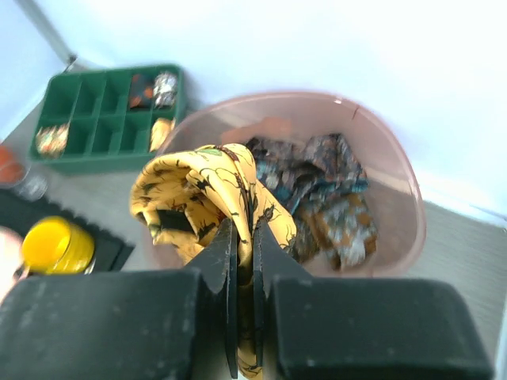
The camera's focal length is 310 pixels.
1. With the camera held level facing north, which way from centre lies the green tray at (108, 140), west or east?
west
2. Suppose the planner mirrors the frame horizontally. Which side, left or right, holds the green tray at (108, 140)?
right
